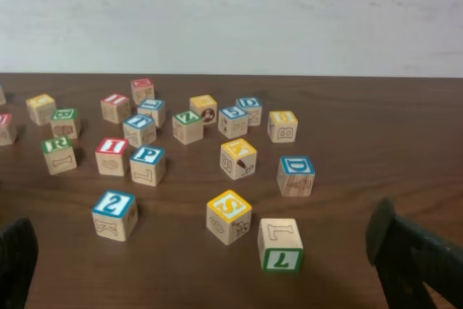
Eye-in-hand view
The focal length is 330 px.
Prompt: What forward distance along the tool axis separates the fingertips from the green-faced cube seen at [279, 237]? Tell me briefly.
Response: Around 0.128 m to go.

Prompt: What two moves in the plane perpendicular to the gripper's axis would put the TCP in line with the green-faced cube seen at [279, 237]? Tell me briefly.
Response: Shift 0.063 m to the right and 0.117 m down.

